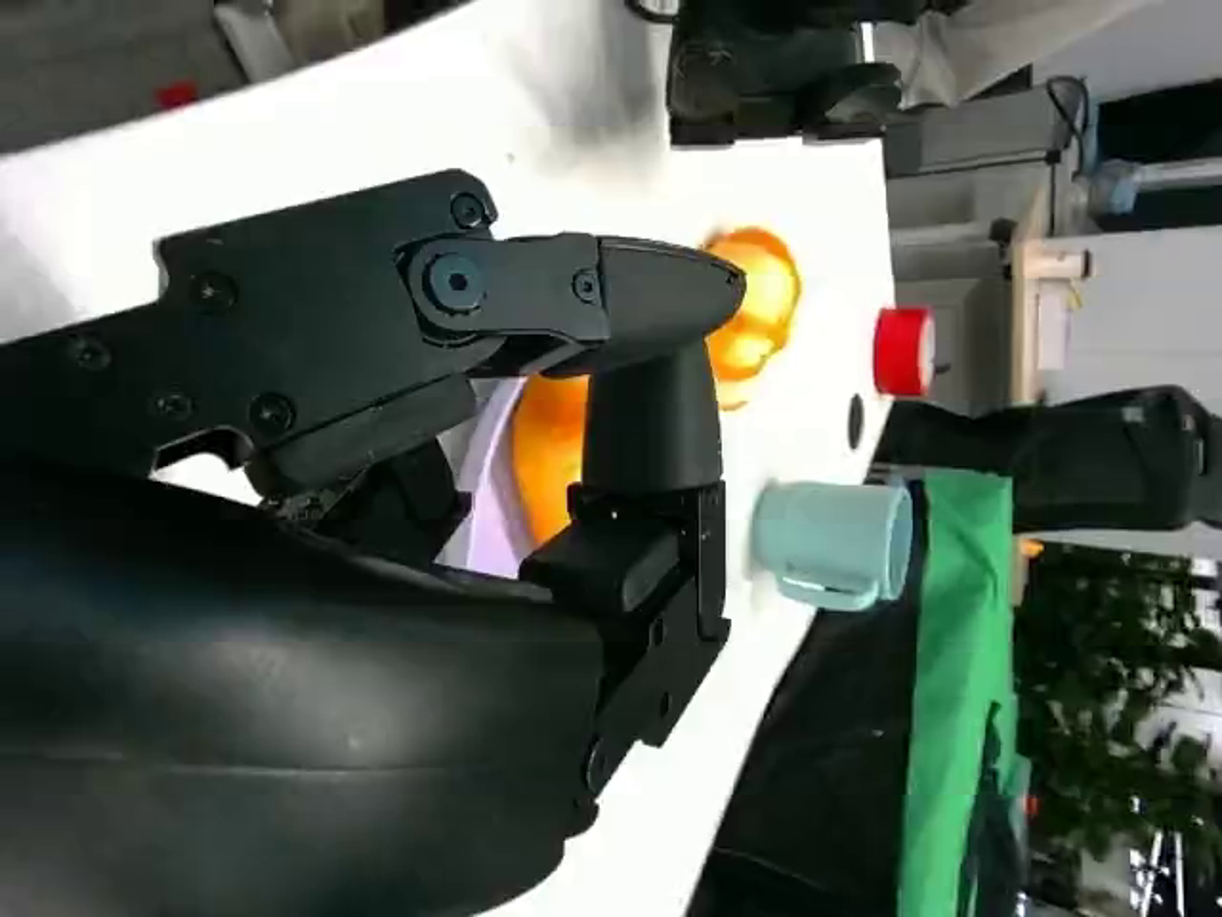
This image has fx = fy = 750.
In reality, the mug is 113 millimeters wide.
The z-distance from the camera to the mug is 496 millimeters.
